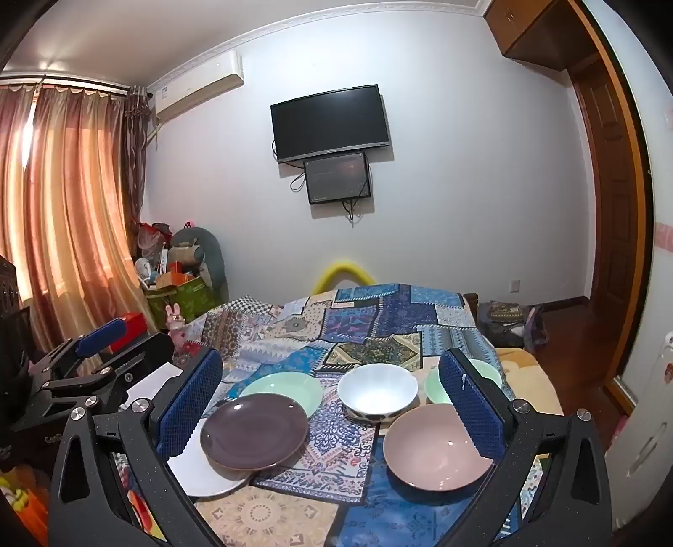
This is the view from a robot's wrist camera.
Prompt: how far is point (516,144) from point (397,465) in real life
I need it in feet.
Response: 6 feet

Prompt: Find the depth of point (397,465). I need it in feet.
Response: 1 foot

Prompt: How far is point (516,144) from me, looking through this camera in feet?
Response: 4 feet

Prompt: Could you check if point (405,227) is closer to the camera than 10 feet?
Response: yes

